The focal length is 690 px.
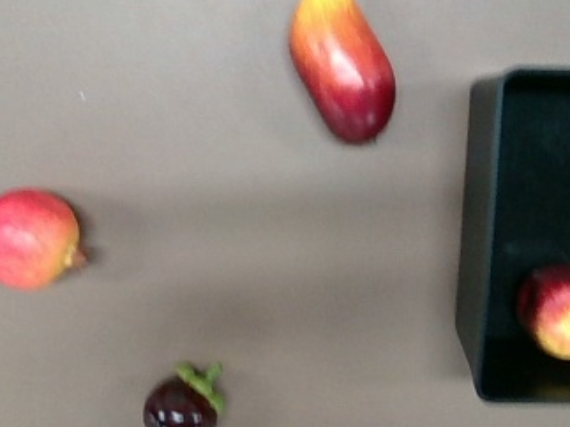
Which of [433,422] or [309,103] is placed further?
[433,422]

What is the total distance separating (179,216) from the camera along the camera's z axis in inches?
22.18

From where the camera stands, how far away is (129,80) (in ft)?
1.763

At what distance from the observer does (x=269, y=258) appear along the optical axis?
57.3 centimetres

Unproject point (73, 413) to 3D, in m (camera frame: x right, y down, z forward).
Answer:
(-0.188, 0.177, 0.606)

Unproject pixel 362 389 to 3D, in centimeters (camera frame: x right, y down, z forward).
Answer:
(6.8, 15.3, 60.4)

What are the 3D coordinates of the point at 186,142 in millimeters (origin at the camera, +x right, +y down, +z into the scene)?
(-80, -58, 549)

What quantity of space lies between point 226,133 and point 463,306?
23.6cm

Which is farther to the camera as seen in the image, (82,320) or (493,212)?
(82,320)

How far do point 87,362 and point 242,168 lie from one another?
0.219 m

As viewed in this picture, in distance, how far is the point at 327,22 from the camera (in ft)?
1.587

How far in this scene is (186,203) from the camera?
0.561 meters

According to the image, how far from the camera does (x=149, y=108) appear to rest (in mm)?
543

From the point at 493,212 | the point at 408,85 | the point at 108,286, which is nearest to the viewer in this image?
the point at 493,212

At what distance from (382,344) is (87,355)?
0.255 meters

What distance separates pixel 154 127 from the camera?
1.792 ft

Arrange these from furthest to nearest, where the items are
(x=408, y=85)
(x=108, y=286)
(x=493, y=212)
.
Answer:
1. (x=108, y=286)
2. (x=408, y=85)
3. (x=493, y=212)

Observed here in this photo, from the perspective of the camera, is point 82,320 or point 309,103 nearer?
point 309,103

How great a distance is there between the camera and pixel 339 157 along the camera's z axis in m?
0.555

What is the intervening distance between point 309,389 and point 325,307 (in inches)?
3.01

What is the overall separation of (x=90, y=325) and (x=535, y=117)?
40.8 centimetres

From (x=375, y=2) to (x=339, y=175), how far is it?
0.455 feet

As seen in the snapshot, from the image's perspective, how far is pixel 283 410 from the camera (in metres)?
0.607
